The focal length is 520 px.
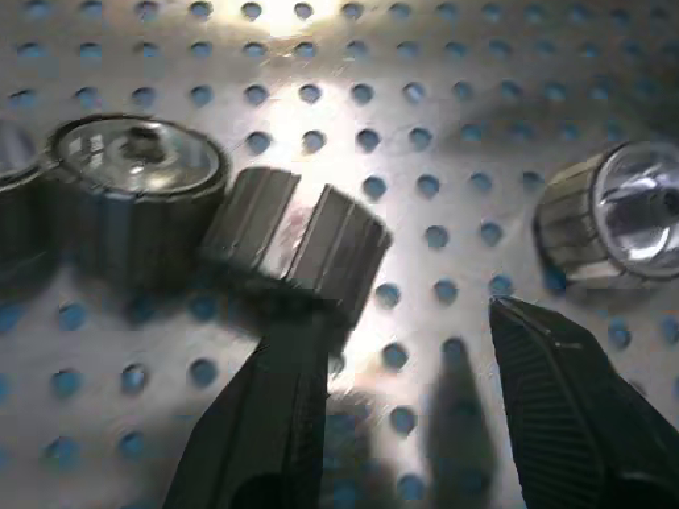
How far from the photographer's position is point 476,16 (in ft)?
0.507

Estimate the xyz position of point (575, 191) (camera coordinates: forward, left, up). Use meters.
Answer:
(0.121, -0.056, 0.015)

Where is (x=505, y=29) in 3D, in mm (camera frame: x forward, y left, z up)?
(154, -50, 68)

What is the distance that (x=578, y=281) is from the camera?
0.127 m

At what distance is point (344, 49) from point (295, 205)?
6.1 cm

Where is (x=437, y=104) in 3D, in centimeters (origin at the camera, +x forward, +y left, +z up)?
(14.2, -2.7, 4.1)

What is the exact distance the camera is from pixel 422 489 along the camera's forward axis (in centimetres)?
10.5

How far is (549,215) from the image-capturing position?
128 millimetres

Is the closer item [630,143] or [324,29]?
[630,143]

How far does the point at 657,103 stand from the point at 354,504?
0.467 feet

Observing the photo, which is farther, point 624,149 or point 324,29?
point 324,29

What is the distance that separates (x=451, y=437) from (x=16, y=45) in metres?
0.144

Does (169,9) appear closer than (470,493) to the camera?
No

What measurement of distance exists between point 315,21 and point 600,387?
12.3cm

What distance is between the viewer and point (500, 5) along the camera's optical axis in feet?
0.515

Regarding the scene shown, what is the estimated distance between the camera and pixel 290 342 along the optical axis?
0.093 metres

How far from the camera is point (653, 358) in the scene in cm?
12.4

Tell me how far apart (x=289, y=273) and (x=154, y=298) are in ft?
0.110

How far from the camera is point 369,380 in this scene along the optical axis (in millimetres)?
113

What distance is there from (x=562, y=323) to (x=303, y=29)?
0.106m

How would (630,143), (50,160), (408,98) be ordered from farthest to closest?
(408,98), (630,143), (50,160)

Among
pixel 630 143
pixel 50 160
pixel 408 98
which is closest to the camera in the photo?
pixel 50 160

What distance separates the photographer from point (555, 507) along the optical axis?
0.070 meters
